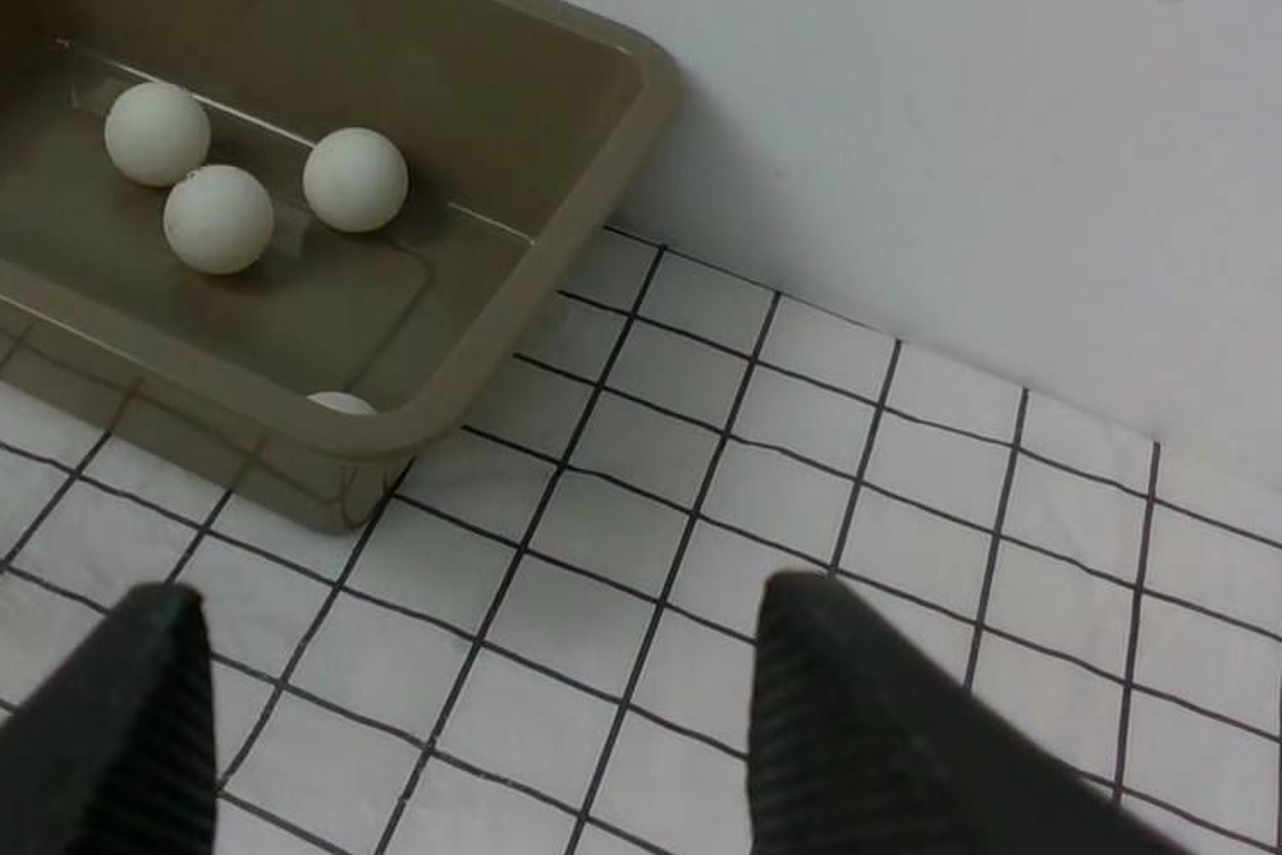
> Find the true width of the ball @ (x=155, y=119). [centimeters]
In reality, the ball @ (x=155, y=119) is 3.9cm wide.
